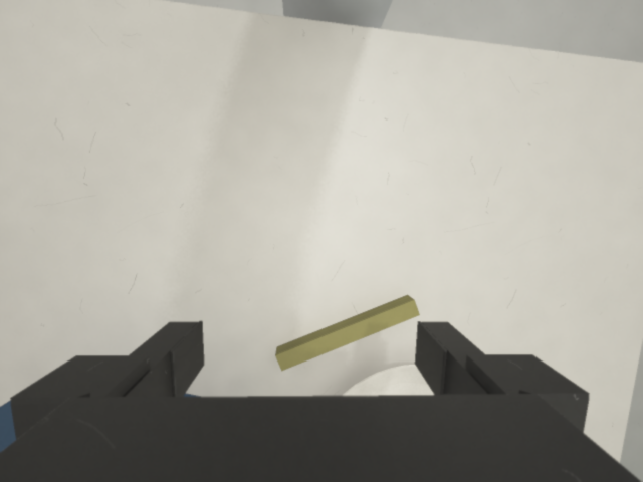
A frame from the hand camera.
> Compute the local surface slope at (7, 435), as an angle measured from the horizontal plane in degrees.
90°
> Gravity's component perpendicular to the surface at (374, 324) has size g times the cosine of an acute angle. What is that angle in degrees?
0°
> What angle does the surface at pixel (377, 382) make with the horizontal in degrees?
28°
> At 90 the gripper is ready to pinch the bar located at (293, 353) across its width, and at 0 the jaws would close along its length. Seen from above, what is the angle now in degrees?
22°
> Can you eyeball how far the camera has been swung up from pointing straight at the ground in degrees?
7°
